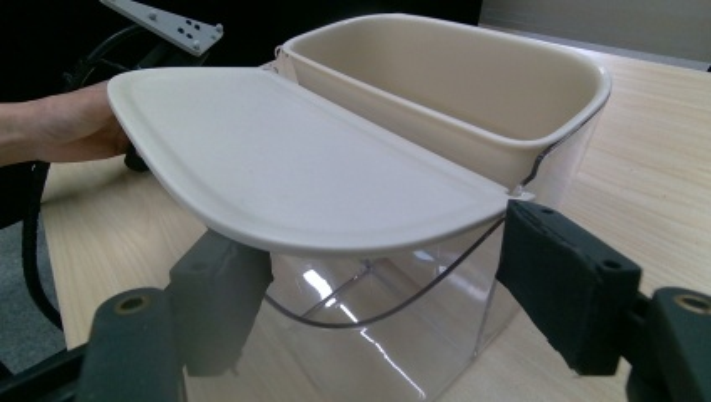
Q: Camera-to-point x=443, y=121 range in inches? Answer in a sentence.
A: The z-distance from the camera to point x=443, y=121 is 5.1 inches.
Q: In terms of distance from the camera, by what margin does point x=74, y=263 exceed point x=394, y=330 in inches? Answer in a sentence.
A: Behind point x=394, y=330, at a greater camera distance, sits point x=74, y=263, by 3.1 inches.
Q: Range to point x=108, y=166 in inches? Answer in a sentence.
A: Relative to the camera, point x=108, y=166 sits at a depth of 15.9 inches.
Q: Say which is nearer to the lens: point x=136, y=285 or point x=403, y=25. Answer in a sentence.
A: In this photo, of point x=136, y=285 and point x=403, y=25, the one closer to the camera is point x=403, y=25.
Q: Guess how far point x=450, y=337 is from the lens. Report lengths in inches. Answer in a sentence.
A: The range from the camera to point x=450, y=337 is 8.3 inches.
